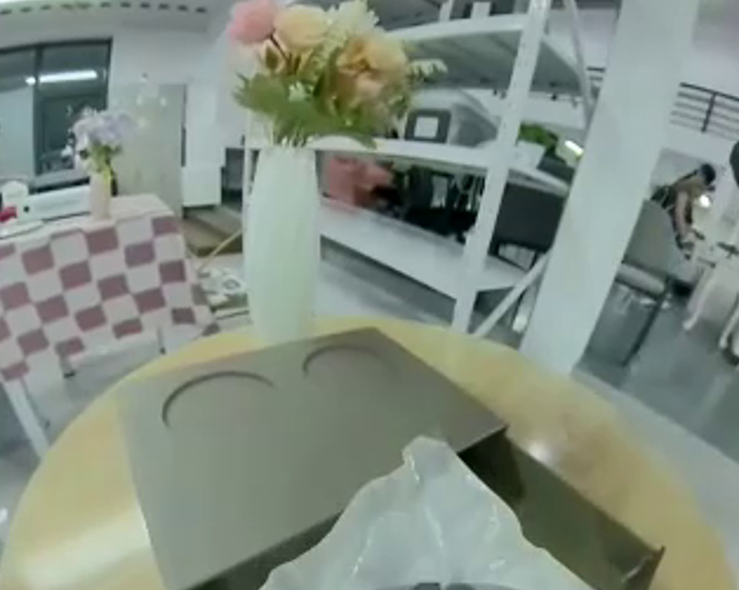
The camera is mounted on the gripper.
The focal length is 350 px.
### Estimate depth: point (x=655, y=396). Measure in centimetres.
The depth is 134.3 centimetres.

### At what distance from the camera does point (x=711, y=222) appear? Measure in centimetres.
459.6 centimetres.

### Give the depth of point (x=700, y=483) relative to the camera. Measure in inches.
The depth is 31.9 inches.

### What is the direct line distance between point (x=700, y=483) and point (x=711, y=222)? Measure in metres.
About 6.240 metres apart.

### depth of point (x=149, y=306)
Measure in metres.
Point (x=149, y=306) sits about 1.025 metres away.

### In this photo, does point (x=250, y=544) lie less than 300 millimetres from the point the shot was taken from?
yes

